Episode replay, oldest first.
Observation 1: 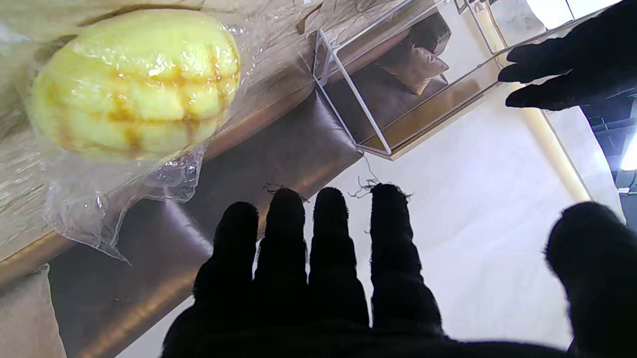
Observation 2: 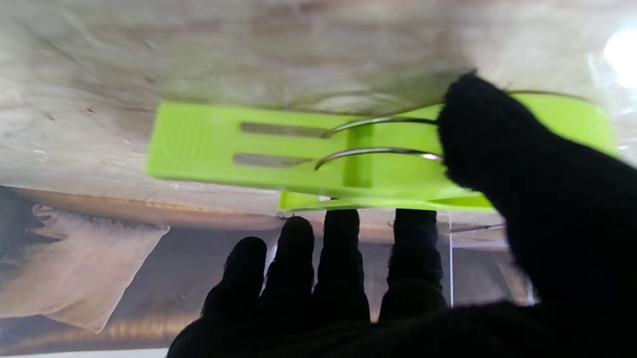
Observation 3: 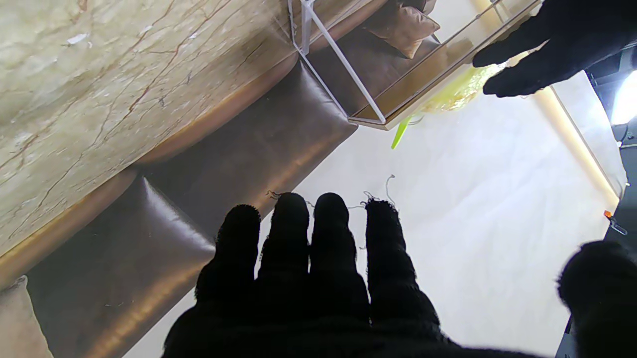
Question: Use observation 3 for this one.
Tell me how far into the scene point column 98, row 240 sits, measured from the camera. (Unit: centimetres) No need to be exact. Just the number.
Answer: 42

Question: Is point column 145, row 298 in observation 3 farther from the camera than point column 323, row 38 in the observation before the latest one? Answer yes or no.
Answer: yes

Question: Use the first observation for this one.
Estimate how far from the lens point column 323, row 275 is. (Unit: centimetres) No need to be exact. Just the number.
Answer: 10

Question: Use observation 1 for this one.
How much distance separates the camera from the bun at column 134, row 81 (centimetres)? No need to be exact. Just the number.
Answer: 13

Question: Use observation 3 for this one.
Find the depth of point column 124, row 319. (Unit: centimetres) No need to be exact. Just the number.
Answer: 40

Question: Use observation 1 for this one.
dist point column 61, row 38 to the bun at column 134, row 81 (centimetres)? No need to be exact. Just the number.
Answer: 3

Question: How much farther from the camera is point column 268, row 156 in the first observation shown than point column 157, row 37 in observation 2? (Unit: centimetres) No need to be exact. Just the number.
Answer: 52

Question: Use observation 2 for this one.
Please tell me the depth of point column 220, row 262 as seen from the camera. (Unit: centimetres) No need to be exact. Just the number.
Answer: 48

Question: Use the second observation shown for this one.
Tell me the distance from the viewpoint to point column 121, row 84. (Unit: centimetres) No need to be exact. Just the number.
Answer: 9

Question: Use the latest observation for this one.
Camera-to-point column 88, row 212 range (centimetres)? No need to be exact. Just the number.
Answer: 42

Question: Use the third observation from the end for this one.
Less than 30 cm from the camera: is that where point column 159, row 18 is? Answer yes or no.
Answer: yes

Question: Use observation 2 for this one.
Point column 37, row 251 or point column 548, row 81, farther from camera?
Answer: point column 37, row 251

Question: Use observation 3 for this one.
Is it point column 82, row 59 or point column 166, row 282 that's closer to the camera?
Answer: point column 82, row 59

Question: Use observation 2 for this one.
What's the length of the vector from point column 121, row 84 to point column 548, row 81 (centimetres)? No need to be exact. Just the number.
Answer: 13

